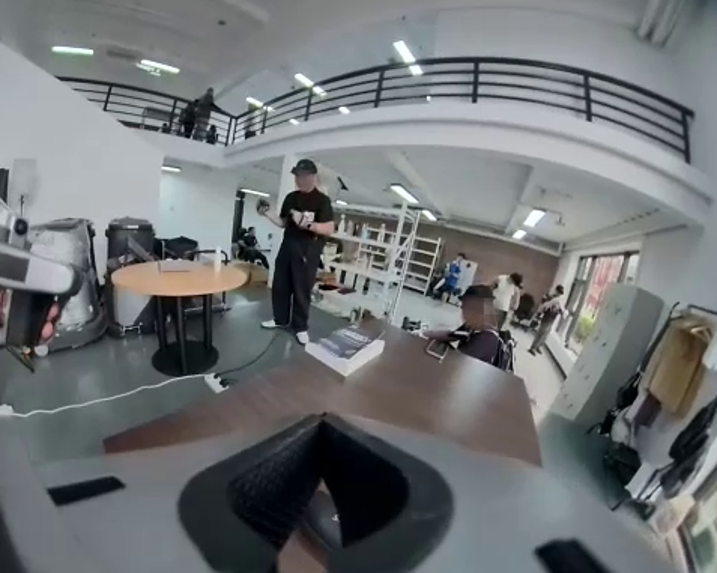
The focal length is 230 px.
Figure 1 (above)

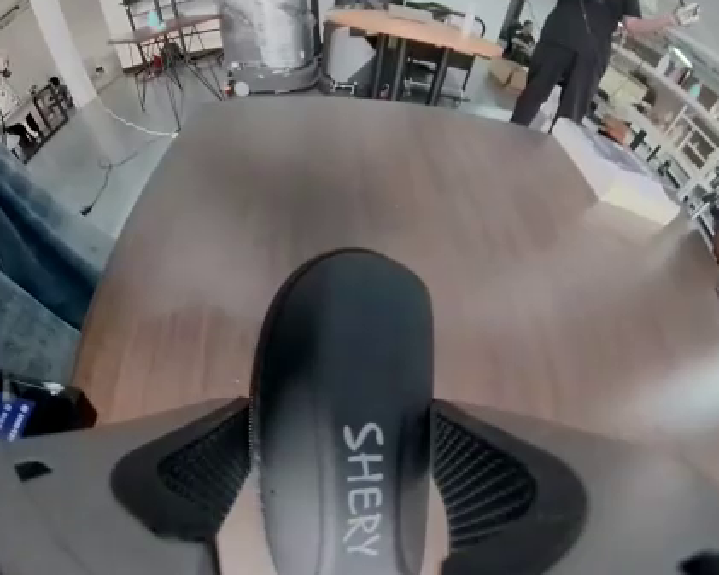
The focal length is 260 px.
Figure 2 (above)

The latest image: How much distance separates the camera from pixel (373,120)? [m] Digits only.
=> 0.31
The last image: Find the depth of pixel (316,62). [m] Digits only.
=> 1.74
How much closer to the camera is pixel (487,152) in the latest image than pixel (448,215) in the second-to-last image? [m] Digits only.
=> 6.05
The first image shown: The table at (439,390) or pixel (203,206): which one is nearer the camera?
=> table at (439,390)
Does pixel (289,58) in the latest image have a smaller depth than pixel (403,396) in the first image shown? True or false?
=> false
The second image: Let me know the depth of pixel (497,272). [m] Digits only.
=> 0.23
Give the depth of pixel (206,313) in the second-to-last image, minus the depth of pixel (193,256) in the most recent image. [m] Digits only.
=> 1.41
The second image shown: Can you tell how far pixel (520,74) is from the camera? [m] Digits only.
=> 2.57
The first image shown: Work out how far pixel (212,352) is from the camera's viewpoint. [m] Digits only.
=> 1.71
